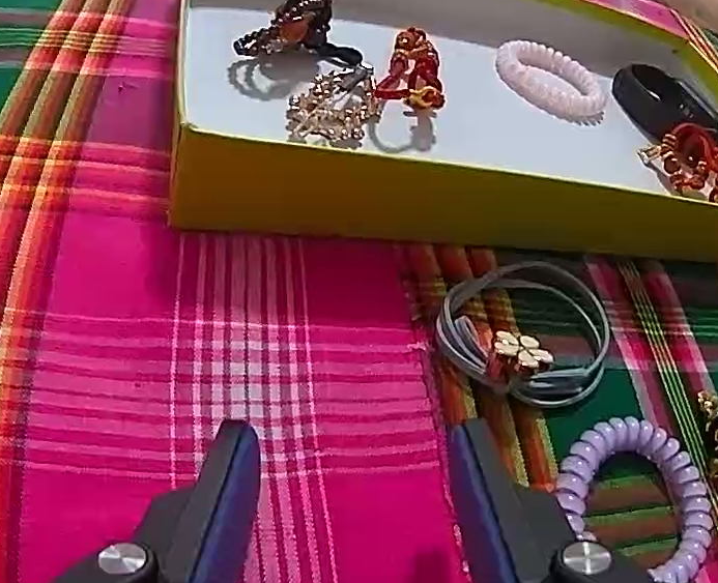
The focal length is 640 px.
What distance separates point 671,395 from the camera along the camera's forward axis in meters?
0.18

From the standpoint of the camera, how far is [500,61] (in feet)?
0.89

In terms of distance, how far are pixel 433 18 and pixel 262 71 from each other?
10.5 centimetres

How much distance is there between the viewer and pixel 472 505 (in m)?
0.10

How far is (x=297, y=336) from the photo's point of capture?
0.516ft

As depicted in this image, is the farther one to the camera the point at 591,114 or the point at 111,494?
the point at 591,114

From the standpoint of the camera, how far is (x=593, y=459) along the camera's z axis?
0.492ft

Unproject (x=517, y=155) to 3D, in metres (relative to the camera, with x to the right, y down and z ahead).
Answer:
(0.060, -0.051, 0.232)

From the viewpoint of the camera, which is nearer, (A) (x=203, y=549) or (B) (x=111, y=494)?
(A) (x=203, y=549)

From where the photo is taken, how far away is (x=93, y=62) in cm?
20.0

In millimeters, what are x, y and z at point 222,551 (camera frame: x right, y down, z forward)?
(-20, 38, 86)

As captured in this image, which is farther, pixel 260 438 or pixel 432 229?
pixel 432 229

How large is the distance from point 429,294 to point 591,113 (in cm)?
14.7

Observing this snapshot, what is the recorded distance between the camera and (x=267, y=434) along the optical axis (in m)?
0.14

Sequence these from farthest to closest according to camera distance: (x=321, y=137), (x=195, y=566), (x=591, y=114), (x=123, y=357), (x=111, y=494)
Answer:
(x=591, y=114) → (x=321, y=137) → (x=123, y=357) → (x=111, y=494) → (x=195, y=566)

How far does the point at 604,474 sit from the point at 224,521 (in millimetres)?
109

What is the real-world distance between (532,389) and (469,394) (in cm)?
1.7

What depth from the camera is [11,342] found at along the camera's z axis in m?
0.13

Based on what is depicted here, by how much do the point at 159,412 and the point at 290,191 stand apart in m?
0.07

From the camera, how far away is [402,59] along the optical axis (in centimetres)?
23.9

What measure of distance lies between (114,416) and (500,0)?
0.26 meters

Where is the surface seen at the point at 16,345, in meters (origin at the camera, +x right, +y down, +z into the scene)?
(-0.079, 0.013, 0.131)

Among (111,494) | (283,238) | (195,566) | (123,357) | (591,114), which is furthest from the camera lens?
(591,114)
